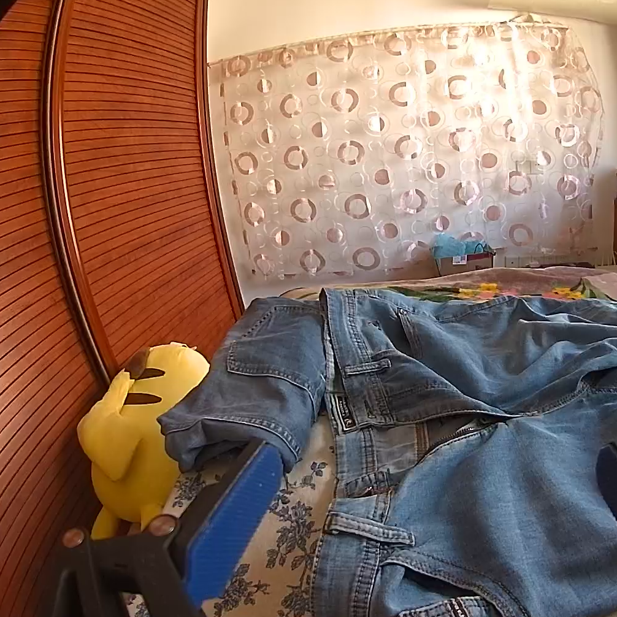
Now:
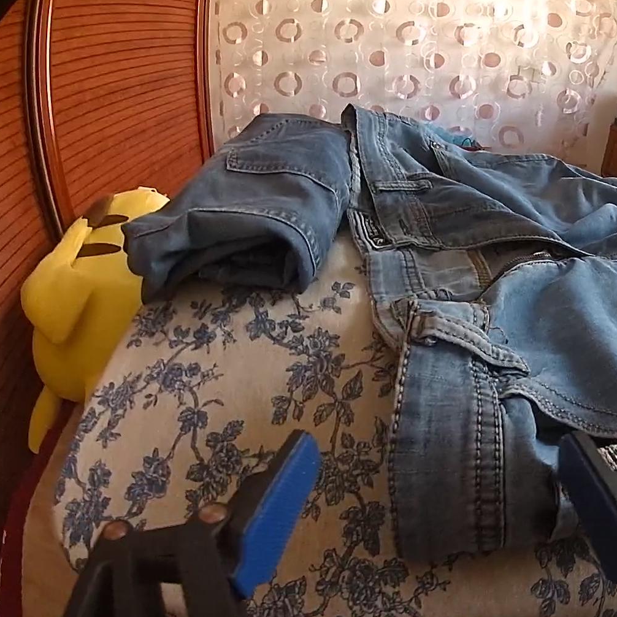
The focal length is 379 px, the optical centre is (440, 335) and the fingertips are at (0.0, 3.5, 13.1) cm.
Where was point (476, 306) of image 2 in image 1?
[380, 499]
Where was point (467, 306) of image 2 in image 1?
[372, 500]
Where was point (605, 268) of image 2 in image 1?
[527, 428]
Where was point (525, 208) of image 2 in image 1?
[470, 372]
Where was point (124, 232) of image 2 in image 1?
[160, 422]
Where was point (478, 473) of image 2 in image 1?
[354, 609]
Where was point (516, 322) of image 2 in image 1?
[425, 499]
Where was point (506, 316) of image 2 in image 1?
[414, 497]
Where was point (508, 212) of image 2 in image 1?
[446, 388]
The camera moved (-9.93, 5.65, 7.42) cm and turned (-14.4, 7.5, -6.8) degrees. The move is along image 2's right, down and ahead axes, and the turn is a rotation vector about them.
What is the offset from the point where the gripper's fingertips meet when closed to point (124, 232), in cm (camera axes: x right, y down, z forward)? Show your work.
Match in image 1: (160, 422)
Lens distortion: too large to triangulate
Depth ≈ 19.6 cm
Right of the camera ≈ -23.1 cm
Down from the camera ≈ -7.6 cm
Offset = (right, down, depth) − fingertips = (-23.1, -7.6, 19.6) − (0.0, 3.5, 13.1) = (-23.1, -11.1, 6.5) cm
Would the fingertips close on that exact spot? no
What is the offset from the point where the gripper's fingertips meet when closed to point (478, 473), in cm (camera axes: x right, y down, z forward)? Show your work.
Match in image 1: (354, 609)
Lens distortion: too large to triangulate
Depth ≈ 11.8 cm
Right of the camera ≈ 1.3 cm
Down from the camera ≈ 4.5 cm
Offset = (right, down, depth) − fingertips = (1.3, 4.5, 11.8) − (0.0, 3.5, 13.1) = (1.3, 1.0, -1.3) cm
Would the fingertips close on that exact spot? yes
